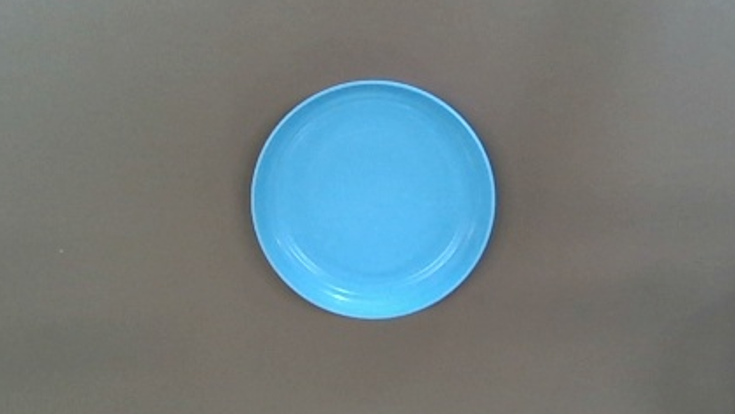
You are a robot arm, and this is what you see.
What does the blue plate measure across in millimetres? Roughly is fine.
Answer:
200 millimeters
